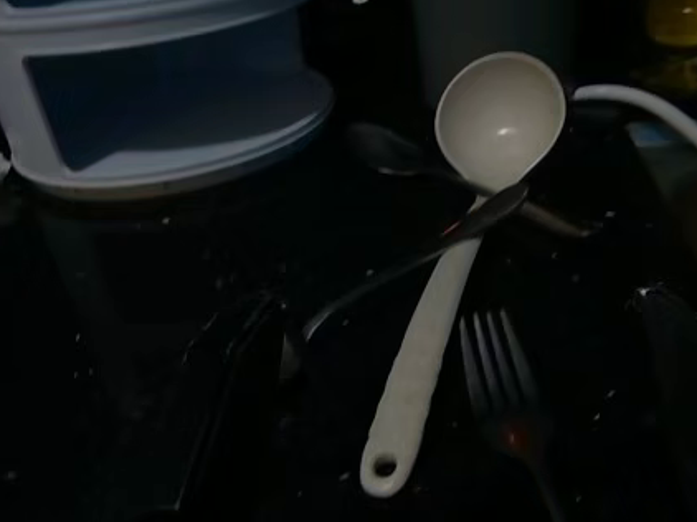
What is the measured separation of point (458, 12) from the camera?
0.411 metres

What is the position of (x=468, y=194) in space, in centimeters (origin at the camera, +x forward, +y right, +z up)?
(36.8, 6.6, 3.7)

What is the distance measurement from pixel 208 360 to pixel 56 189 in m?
0.400

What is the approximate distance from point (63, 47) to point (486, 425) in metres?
0.305

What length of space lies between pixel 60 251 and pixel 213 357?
13.35 inches

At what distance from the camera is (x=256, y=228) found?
37.7 centimetres

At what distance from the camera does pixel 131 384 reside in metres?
0.285

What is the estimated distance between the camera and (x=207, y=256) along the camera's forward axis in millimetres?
360

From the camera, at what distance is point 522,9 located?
40.3cm

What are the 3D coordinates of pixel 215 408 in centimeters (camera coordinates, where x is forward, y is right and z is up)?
(7.6, -1.5, -1.6)

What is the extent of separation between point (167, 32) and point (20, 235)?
15.1cm

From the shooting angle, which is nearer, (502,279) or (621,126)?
(502,279)

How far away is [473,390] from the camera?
0.245 meters

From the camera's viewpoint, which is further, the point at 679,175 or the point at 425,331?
the point at 679,175

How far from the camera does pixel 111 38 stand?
0.373 metres

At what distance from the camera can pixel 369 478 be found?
0.214 meters
